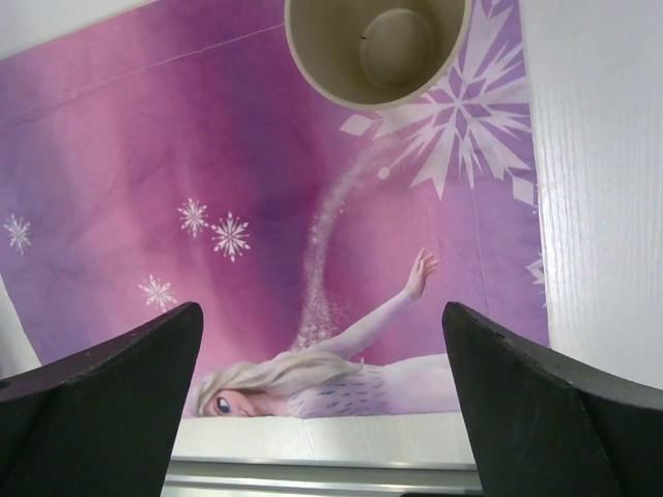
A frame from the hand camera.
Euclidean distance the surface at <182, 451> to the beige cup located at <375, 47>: 19.7 in.
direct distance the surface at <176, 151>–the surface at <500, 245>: 11.6 in.
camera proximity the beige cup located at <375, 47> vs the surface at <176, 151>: The beige cup located at <375, 47>.
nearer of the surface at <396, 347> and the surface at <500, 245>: The surface at <500, 245>.
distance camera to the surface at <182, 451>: 19.7 in.
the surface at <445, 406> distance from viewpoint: 15.2 in.
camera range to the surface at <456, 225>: 13.0 in.
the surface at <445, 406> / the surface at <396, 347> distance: 3.0 in.
